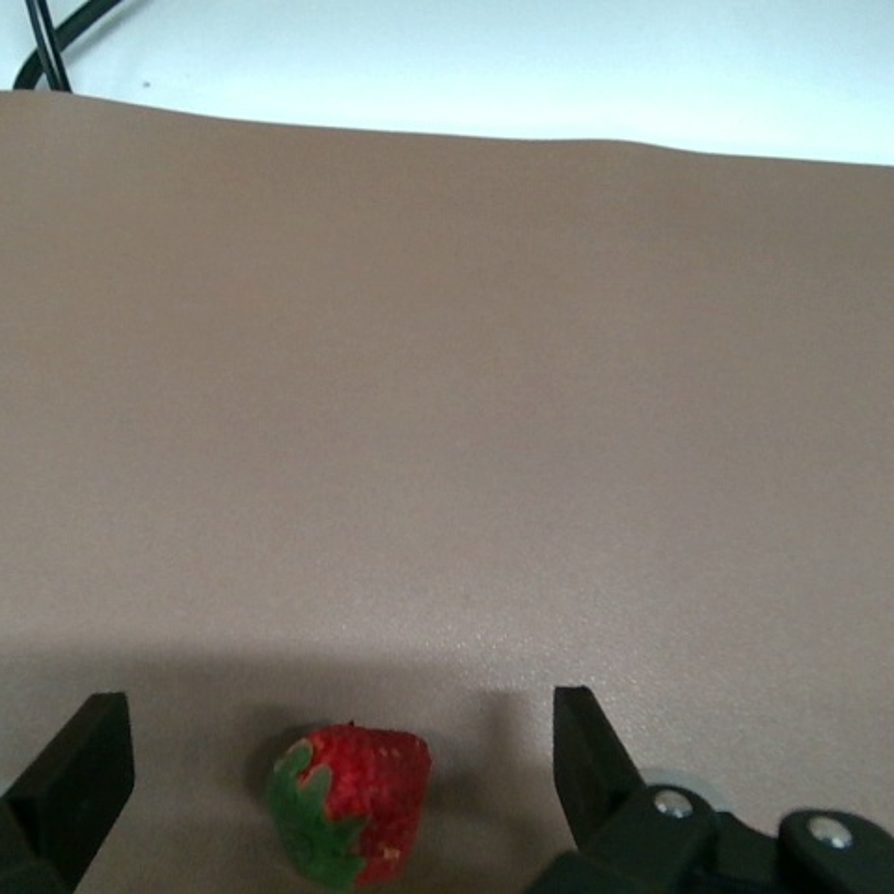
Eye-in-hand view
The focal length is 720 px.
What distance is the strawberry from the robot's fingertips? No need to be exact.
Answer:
Roughly 1 inch.
